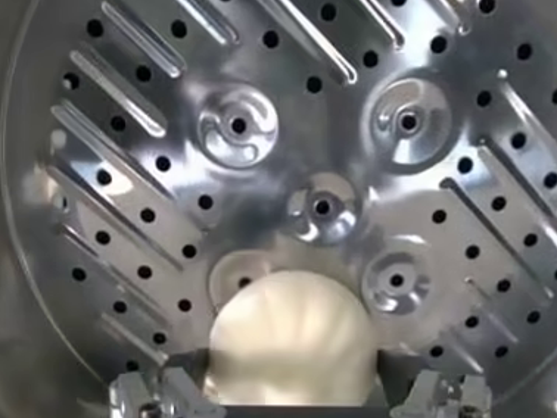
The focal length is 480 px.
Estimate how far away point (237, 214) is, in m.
0.222
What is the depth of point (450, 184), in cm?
21.5
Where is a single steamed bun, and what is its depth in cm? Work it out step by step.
Position in the image: (288, 339)
Edges: (209, 337), (376, 337)
Span in pixels = 376 − 209 = 167 px
Real span ≈ 8.1 cm
Distance = focal length × real span / span in pixels = 480 × 8.1 / 167 = 23.3 cm
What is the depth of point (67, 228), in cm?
22.3
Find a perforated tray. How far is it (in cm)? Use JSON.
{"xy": [237, 128], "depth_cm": 21.2}
